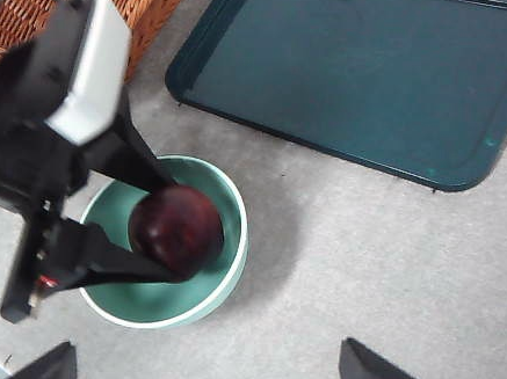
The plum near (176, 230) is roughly 2.3 in across.
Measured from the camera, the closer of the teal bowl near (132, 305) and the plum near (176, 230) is the plum.
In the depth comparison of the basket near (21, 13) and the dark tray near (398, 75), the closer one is the dark tray.
